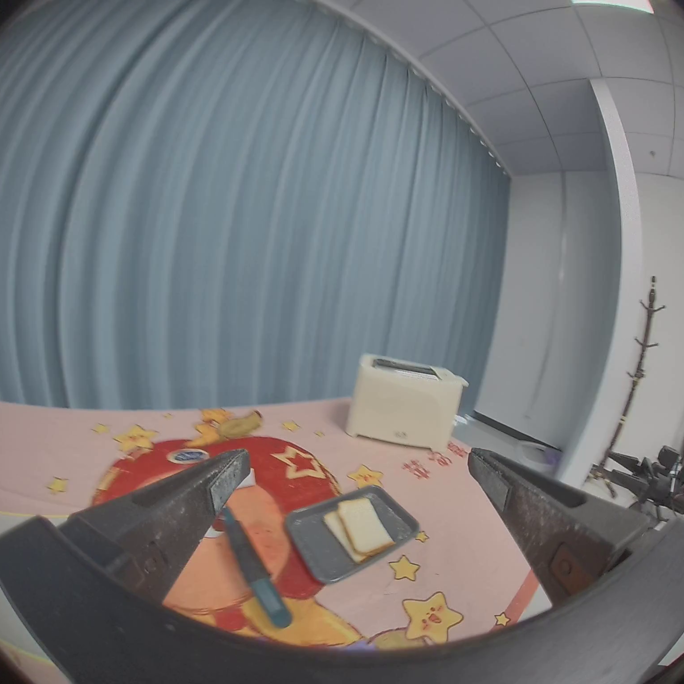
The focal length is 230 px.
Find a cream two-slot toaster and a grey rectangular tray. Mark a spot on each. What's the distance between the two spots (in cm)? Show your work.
Cream two-slot toaster: at (405, 402), depth ≈ 45.1 cm
Grey rectangular tray: at (314, 551), depth ≈ 20.8 cm
Difference across the image ≈ 19.2 cm
Depth difference = 45.1 - 20.8 = 24.3 cm
Straight-line distance = √(difference across the image² + depth difference²) = √(19.2² + 24.3²) = 31.0 cm
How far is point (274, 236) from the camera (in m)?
0.905
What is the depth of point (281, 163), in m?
0.831
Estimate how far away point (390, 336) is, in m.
1.429
